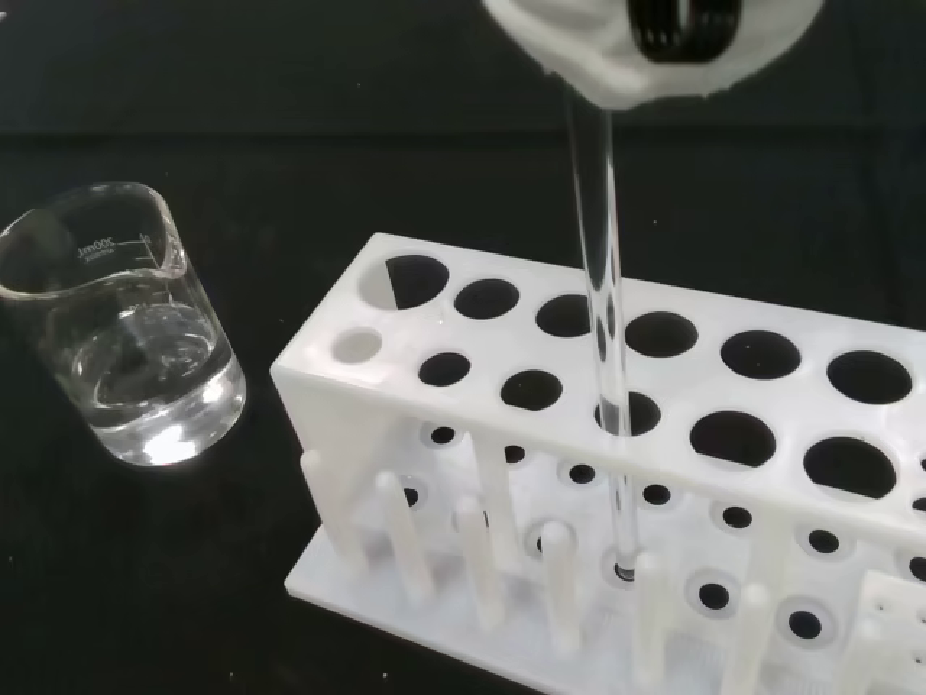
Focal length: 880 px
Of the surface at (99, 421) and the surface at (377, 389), the surface at (99, 421) is lower.
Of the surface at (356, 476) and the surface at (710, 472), the surface at (710, 472) is higher.
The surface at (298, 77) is 0.0cm above the table.
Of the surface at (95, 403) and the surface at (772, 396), the surface at (95, 403) is lower.
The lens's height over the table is 28.0cm.
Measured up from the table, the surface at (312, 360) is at 8.9cm.
